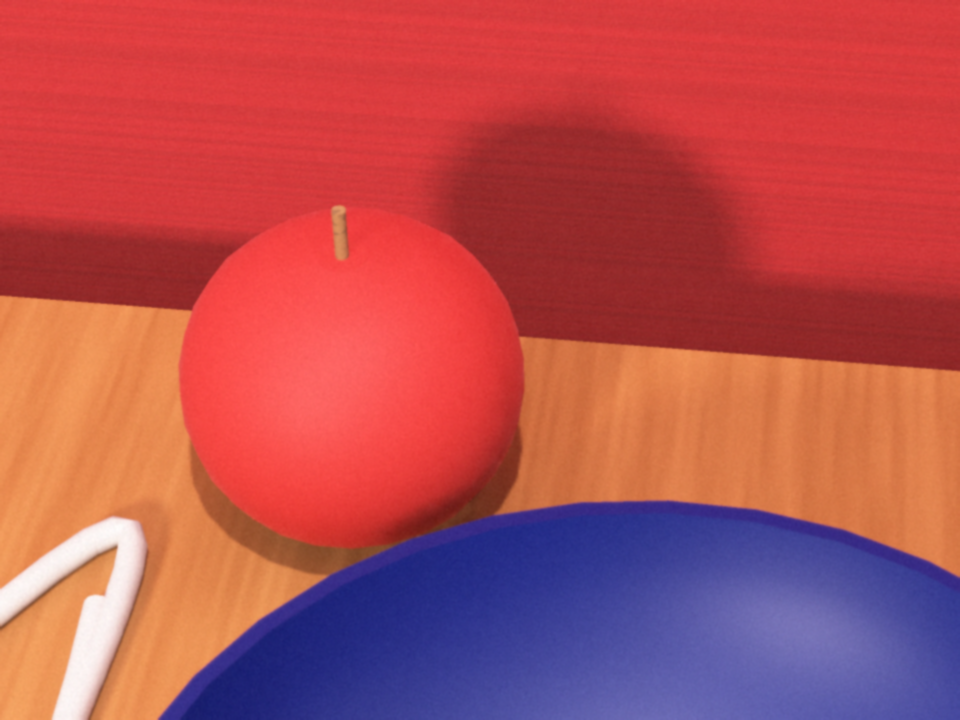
(1) What's the length of the vector from the surface at (563, 130) to the surface at (528, 716)?
Solution: 16.5 cm
(2) how far is the surface at (340, 473) from the surface at (266, 3) in real life
Solution: 13.9 cm
(3) Can you tell how far the surface at (340, 473) is from the camera?
Solution: 40.1 cm
